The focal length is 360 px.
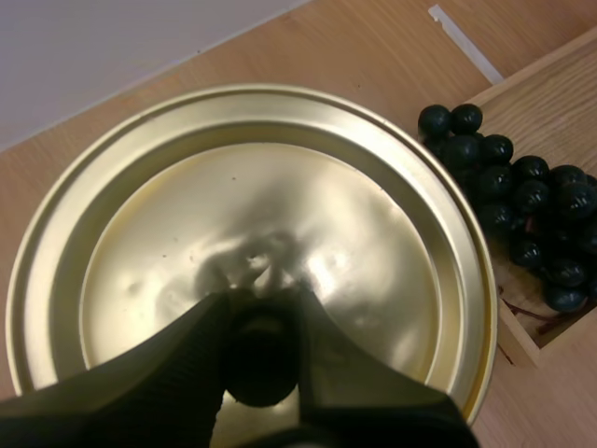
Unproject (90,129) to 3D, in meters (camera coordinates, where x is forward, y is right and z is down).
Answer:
(0.259, -0.155, -0.068)

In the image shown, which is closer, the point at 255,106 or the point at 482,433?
the point at 255,106

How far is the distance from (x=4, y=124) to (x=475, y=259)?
0.311m

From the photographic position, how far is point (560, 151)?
262 millimetres

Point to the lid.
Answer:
(279, 186)

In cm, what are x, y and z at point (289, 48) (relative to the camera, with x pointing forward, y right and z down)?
(28.5, -1.2, -13.8)

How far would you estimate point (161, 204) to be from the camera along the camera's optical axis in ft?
0.491

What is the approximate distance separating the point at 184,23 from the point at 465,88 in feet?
0.744

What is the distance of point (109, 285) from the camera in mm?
147

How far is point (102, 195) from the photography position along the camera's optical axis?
144mm

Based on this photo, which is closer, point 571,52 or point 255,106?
point 255,106

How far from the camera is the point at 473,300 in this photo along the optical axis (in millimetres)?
149

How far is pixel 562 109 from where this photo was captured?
272mm

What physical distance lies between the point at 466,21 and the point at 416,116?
0.341 feet

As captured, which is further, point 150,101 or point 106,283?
point 150,101

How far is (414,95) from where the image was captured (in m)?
0.279

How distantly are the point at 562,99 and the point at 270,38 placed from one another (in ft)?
0.758

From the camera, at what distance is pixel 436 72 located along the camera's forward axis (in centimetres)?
28.6
